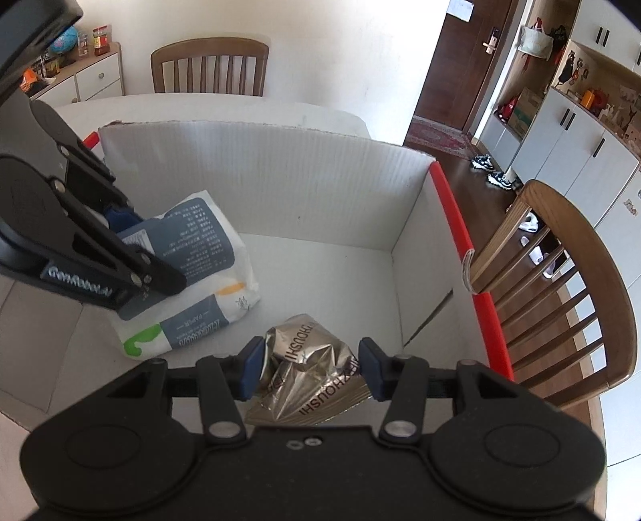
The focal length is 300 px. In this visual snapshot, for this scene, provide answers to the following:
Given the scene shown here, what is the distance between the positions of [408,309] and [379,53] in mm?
1093

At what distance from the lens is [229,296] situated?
0.669ft

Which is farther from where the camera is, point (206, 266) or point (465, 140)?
point (465, 140)

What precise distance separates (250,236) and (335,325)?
0.369 ft

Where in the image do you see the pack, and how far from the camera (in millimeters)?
(200, 265), 190 millimeters

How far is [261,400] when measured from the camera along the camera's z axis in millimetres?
128

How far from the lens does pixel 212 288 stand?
0.20m

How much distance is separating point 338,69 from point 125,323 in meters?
1.16

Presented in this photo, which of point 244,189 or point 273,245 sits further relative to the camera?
point 273,245

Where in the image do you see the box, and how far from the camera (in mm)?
(281, 192), 237 mm

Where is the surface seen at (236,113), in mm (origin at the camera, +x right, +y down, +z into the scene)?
(-129, -268, 432)

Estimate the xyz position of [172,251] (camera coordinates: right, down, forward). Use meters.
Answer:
(-0.089, -0.015, 0.174)

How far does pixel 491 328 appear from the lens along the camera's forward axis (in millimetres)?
122

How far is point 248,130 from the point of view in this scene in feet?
0.63

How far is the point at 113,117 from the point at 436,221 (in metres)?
0.57

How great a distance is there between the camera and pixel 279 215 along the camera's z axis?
0.837 ft

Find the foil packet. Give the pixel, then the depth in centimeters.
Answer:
(313, 361), 13.6 centimeters

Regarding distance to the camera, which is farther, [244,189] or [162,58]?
[162,58]

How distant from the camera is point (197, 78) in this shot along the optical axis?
0.93 meters

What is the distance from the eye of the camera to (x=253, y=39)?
33.61 inches
